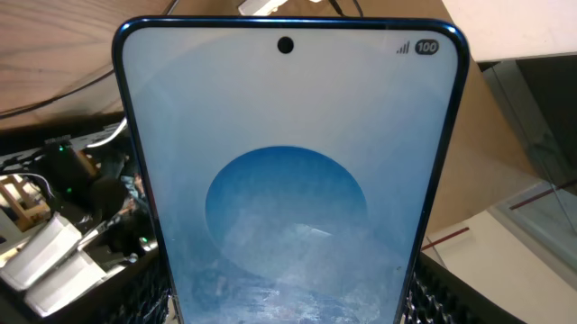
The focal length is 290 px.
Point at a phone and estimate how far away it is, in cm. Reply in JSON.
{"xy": [291, 112], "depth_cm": 6.8}
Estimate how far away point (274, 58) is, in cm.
6.4
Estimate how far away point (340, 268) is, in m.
0.09
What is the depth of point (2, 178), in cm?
39.9
